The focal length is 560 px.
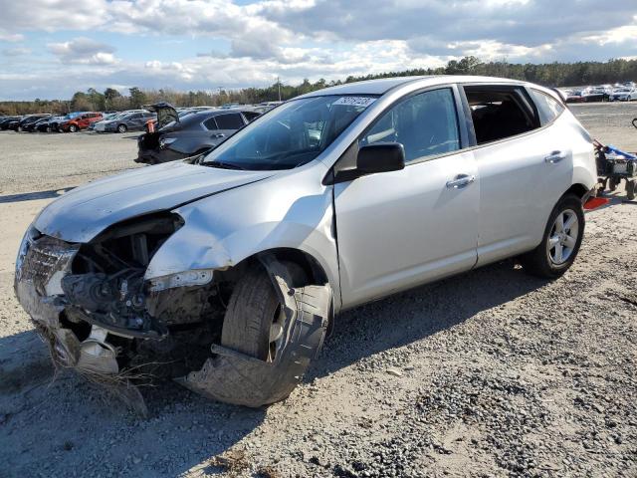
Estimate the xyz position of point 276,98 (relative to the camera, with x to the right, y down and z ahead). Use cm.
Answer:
(-526, -1750, 6988)

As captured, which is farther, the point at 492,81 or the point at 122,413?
the point at 492,81

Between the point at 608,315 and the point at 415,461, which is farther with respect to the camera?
the point at 608,315

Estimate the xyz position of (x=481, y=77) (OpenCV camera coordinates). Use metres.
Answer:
(1.41, -1.40, 4.87)

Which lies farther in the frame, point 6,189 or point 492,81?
point 6,189

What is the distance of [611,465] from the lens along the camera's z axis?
2.74m

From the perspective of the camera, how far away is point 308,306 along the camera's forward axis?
3.19 meters

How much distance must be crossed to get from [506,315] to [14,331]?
154 inches

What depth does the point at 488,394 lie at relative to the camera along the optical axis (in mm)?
3379

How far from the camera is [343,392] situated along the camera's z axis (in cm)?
349

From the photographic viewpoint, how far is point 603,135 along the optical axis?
18609 millimetres

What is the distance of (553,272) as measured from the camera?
5152 millimetres

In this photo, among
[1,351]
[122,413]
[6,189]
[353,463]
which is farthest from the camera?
[6,189]

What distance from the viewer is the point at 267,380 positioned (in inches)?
121

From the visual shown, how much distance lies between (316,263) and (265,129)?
1498 mm

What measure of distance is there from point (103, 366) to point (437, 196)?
95.3 inches

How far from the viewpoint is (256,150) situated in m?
4.18

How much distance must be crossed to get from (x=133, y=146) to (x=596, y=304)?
24508 millimetres

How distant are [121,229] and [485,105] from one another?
3.61 meters

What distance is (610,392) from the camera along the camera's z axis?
3.36 metres

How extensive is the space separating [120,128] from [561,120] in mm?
37998

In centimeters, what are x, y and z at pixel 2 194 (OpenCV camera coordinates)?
(-686, -96, 1222)

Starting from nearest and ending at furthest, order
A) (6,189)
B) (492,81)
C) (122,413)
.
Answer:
1. (122,413)
2. (492,81)
3. (6,189)
